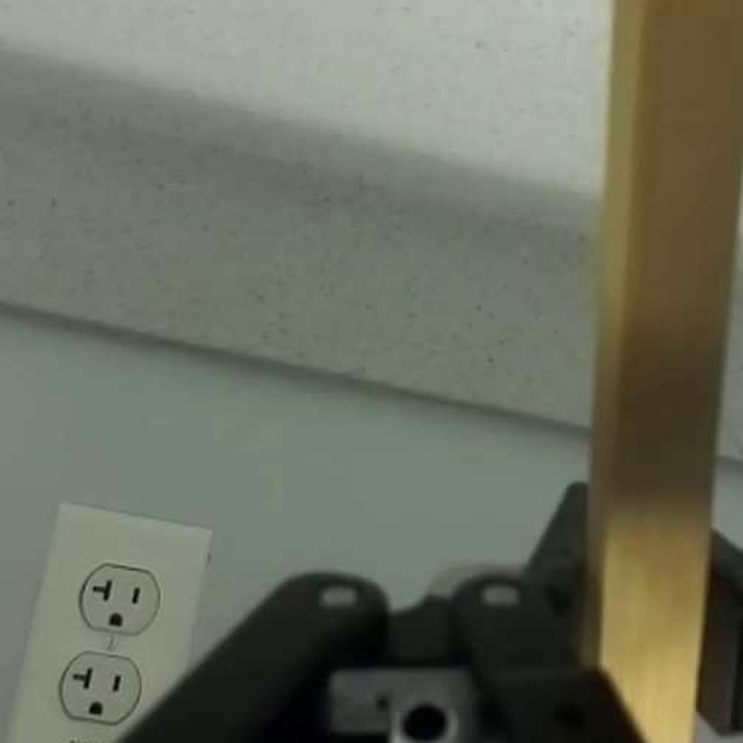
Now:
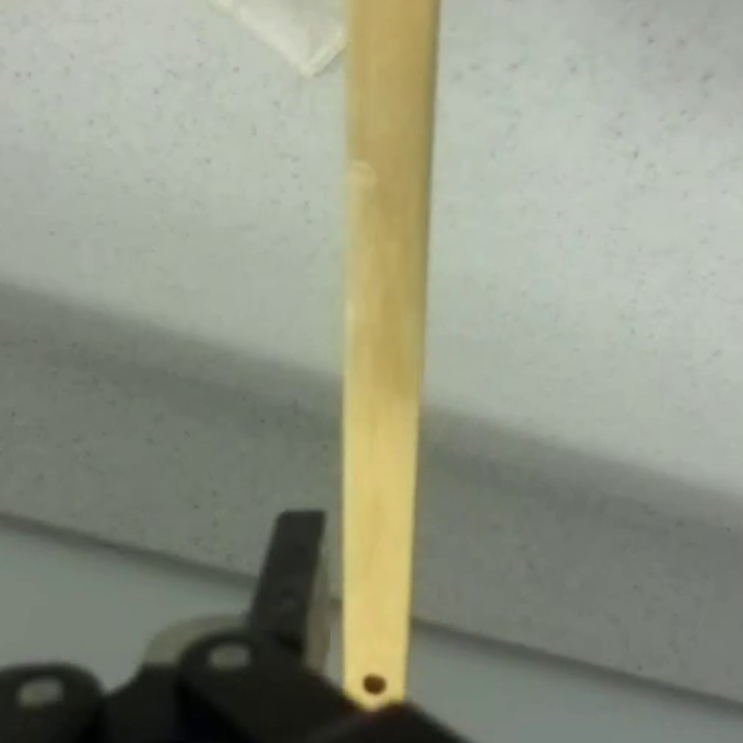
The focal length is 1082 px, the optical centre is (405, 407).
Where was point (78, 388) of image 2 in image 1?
[122, 171]
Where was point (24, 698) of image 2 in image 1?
on the gripper
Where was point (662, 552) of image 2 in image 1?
out of view
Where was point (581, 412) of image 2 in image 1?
hidden
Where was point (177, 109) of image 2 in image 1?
out of view
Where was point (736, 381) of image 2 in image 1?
out of view
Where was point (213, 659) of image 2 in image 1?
on the gripper
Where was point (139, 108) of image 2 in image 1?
out of view
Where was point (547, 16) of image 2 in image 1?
out of view
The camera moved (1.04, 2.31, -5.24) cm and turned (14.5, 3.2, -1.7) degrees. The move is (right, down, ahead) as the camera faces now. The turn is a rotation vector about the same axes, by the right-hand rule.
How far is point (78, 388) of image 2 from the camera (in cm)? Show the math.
Match in image 1: (122, 171)
Lens distortion: small
Without the rotation = (122, 171) rotated by (-14.5, -3.2, 1.7) degrees = (67, 438)
Shift in y = 438 - 388 = 50 px
Pixels from centre = 438 - 407 = 31 px
Depth = (focal length * move down - pixels from centre * move ahead) / shift = (1082 * 2.31 - 31 * (-5.24)) / 50 = (2499.42 - (-162.44)) / 50 = 2661.86 / 50 = 53.2 cm
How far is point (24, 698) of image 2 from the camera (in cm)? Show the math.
Match in image 1: it moves with the camera, so can't triangulate
Depth ~ 10.6 cm
